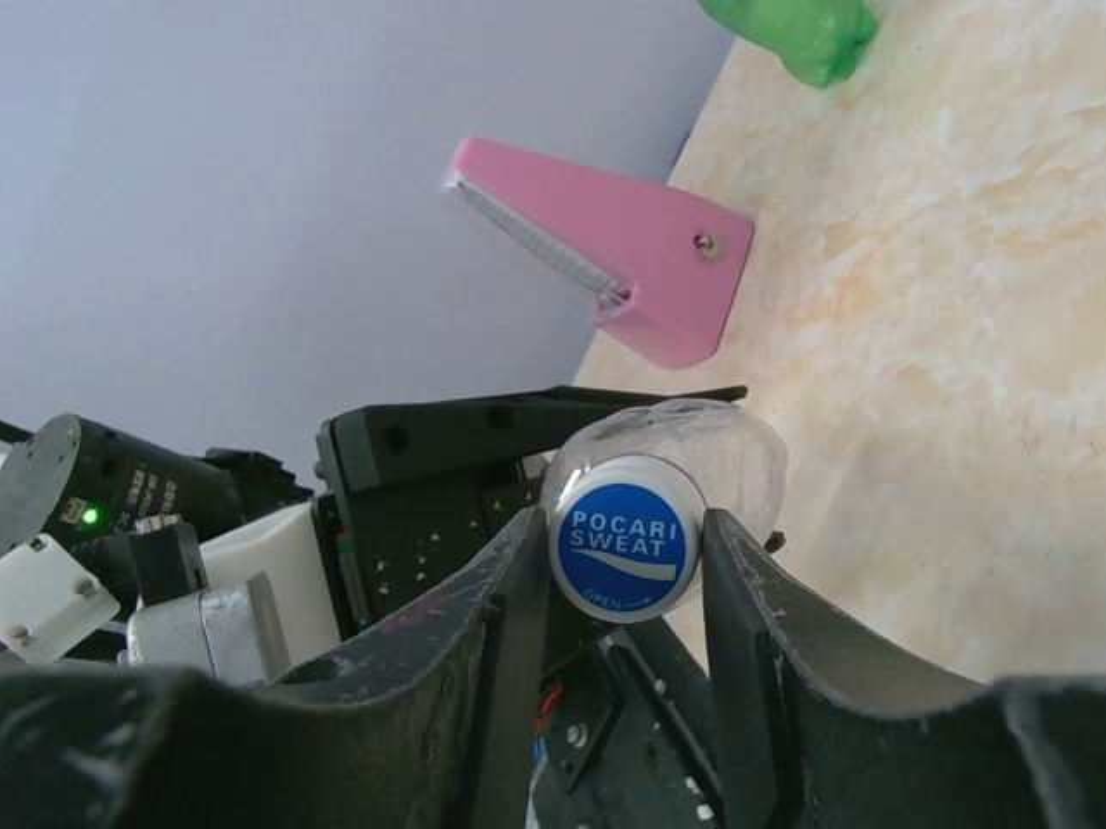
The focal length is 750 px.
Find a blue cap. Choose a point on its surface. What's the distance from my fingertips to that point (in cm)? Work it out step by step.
Where the fingertips would meet: at (628, 523), depth ≈ 14.9 cm
Blue cap: at (629, 513), depth ≈ 13.8 cm
Forward = object depth − fingertip depth = 13.8 − 14.9 = -1.1 cm
Right of the fingertips ≈ 0.1 cm
Down from the fingertips ≈ -0.3 cm
Distance = √(forward² + right² + down²) = √((-1.1)² + 0.1² + (-0.3)²) = 1.1 cm
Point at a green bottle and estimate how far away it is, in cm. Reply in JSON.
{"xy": [818, 33], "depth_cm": 47.3}
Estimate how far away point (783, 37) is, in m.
0.48
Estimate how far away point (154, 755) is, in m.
0.03
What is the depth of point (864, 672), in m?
0.07
